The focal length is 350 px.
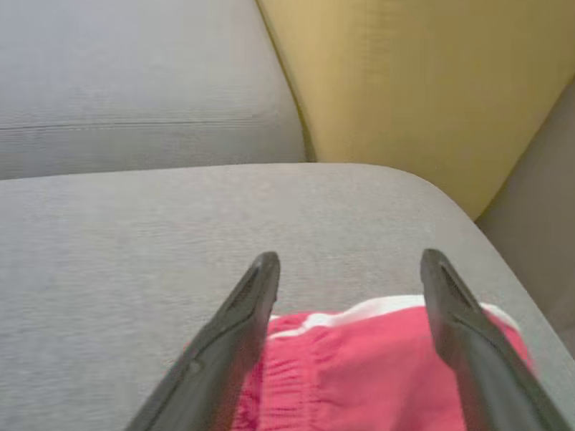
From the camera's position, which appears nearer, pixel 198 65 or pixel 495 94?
pixel 495 94

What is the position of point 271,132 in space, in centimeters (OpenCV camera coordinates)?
(-1.8, -9.9, 43.6)

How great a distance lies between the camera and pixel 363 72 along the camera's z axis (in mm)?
382

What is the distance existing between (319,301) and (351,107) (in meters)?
0.276

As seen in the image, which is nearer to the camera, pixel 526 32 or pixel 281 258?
pixel 281 258

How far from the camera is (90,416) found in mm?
163

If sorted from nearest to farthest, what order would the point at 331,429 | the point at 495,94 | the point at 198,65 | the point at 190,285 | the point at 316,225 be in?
the point at 331,429 < the point at 190,285 < the point at 316,225 < the point at 495,94 < the point at 198,65

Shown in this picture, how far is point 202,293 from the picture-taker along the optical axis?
214mm

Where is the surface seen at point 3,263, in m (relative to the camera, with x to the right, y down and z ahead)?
(-0.164, 0.029, 0.226)

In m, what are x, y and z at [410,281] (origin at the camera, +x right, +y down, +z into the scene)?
(0.084, 0.046, 0.231)

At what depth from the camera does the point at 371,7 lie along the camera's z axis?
13.25 inches

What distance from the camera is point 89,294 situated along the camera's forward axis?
0.690ft

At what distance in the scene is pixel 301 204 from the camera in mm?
286

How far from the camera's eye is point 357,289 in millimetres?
222

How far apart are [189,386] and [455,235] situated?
264mm

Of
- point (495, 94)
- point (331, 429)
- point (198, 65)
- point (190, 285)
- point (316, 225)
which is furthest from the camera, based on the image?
point (198, 65)

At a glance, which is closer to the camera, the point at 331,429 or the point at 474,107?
the point at 331,429

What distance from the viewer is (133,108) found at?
1.343 feet

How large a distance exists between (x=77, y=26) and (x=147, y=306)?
0.455 metres

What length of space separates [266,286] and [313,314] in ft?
0.360

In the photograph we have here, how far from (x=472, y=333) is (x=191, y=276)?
7.17 inches

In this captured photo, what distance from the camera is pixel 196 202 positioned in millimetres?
279

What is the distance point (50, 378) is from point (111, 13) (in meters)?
0.531
